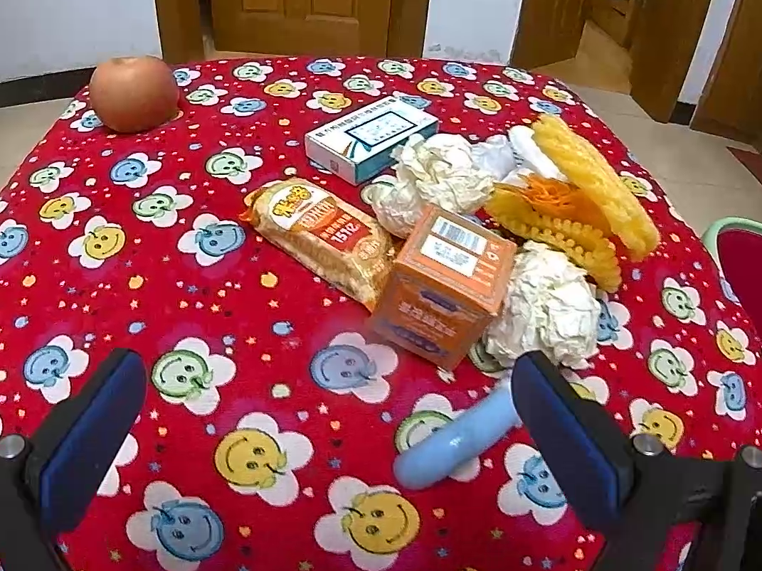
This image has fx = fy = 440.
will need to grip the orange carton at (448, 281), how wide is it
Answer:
4.4 centimeters.
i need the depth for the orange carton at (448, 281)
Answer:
15.8 centimeters.
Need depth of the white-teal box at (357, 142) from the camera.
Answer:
28.8 centimeters.
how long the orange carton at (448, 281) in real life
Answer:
6.2 centimeters.
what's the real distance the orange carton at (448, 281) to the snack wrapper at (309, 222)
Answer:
9.3 centimeters.
